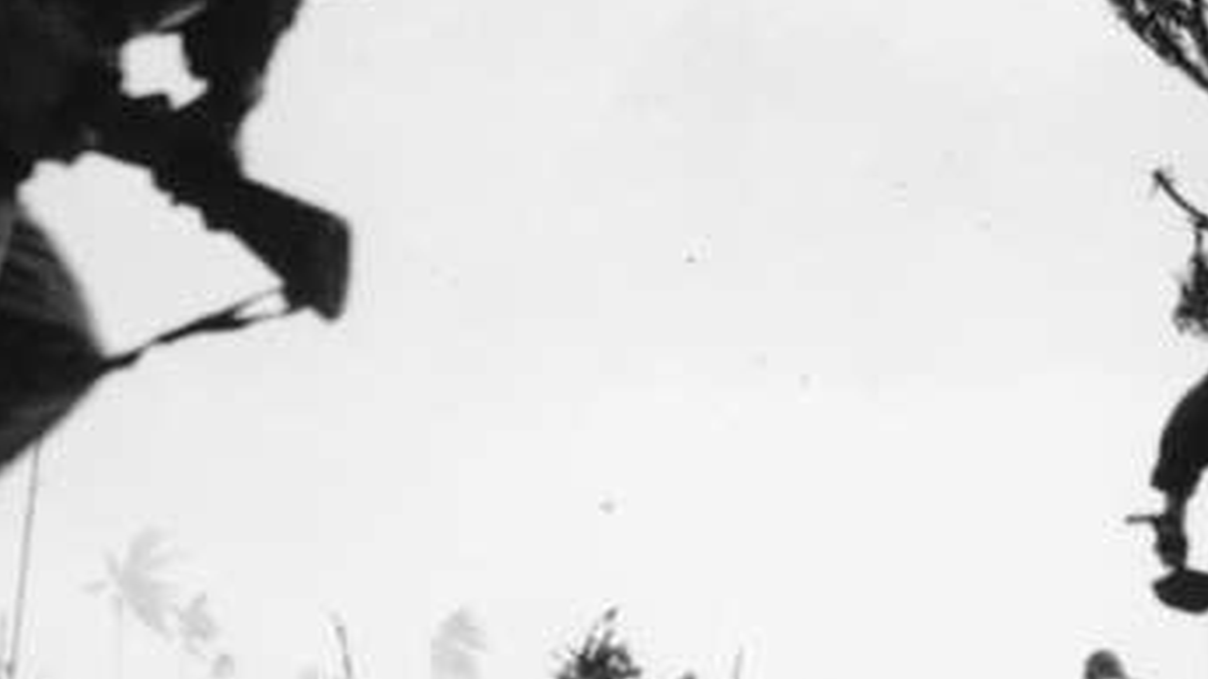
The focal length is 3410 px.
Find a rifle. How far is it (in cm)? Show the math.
Location: (232, 201)
Edges: (106, 106), (348, 288)
Apparent span = √((348 − 106)² + (288 − 106)²) = 303 px
Real span ≈ 39.5 cm
Depth = focal length × real span / apparent span = 3410 × 39.5 / 303 = 444.5 cm
